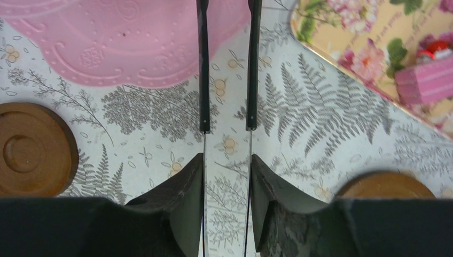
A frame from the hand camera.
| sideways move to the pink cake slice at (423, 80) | Right 17 centimetres |
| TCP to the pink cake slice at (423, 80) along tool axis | 8 centimetres |
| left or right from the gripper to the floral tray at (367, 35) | Right |
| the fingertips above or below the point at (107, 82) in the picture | Below |
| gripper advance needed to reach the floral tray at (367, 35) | 13 centimetres |
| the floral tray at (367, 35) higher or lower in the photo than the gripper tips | Higher |
